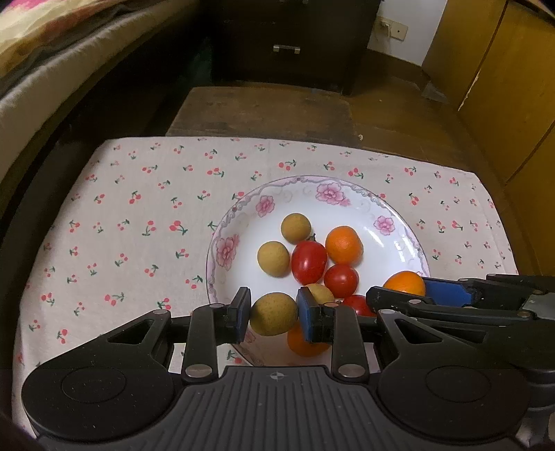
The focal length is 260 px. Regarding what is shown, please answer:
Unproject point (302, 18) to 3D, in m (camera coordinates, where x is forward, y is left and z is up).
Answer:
(0.643, -0.086, 0.724)

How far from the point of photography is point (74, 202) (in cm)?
23.7

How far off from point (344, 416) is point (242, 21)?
0.986 metres

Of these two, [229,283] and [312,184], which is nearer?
[229,283]

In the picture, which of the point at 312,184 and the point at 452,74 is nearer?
the point at 312,184

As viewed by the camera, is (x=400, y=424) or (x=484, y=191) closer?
(x=400, y=424)

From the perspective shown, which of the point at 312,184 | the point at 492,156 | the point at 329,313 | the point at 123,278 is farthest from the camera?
the point at 492,156

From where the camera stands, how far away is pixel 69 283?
18.9cm

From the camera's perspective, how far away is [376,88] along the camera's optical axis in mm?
1007

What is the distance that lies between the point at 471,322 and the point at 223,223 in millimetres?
183

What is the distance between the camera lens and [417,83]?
1110 mm

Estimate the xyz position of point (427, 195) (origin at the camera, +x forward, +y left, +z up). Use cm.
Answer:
(29.6, -19.6, 5.1)

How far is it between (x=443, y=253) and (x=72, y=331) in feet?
1.285

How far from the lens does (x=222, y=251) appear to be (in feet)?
0.663

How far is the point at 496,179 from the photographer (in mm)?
643

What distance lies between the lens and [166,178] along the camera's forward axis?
27.2 centimetres

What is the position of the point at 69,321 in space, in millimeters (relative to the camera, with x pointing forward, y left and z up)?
(172, 190, -80)

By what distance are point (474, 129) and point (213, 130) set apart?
0.985 meters

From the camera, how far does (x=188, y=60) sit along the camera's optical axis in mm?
614

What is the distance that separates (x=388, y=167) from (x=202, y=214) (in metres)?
0.233

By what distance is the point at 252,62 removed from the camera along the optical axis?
0.801 metres

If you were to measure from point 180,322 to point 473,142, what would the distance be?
1.113 metres

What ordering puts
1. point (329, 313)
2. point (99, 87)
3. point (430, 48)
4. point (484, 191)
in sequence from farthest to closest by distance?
point (430, 48)
point (484, 191)
point (99, 87)
point (329, 313)
